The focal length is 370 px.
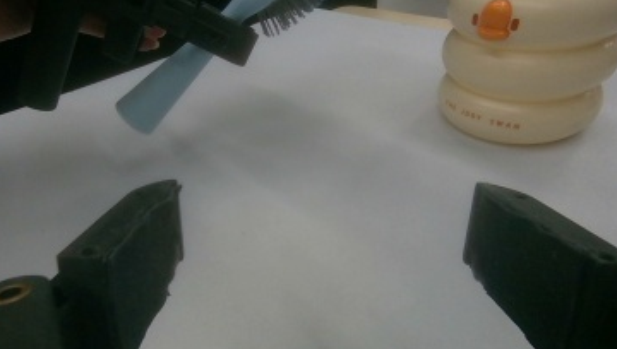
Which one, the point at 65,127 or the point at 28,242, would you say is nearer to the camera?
the point at 28,242

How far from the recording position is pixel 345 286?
7.29 inches

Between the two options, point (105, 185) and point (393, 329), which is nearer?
point (393, 329)

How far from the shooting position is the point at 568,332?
0.07 meters

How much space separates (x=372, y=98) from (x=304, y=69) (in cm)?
9.9

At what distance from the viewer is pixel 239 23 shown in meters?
0.23

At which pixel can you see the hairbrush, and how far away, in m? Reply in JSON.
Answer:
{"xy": [184, 67], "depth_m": 0.247}

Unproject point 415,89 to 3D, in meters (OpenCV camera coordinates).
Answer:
(0.095, -0.076, 0.337)

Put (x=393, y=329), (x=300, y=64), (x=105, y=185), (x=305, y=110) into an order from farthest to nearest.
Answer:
(x=300, y=64), (x=305, y=110), (x=105, y=185), (x=393, y=329)

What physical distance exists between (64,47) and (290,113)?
0.566ft

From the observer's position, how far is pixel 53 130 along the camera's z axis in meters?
0.34

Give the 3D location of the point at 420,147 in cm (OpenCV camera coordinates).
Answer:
(7.9, -1.9, 26.8)

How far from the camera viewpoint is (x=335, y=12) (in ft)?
1.79

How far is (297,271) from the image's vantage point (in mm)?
195

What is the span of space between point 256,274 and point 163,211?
0.398 feet

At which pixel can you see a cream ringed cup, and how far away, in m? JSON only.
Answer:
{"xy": [540, 50], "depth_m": 0.218}

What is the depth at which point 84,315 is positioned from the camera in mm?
63

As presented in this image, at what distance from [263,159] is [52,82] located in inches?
5.74

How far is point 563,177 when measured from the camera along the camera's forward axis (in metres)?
0.23
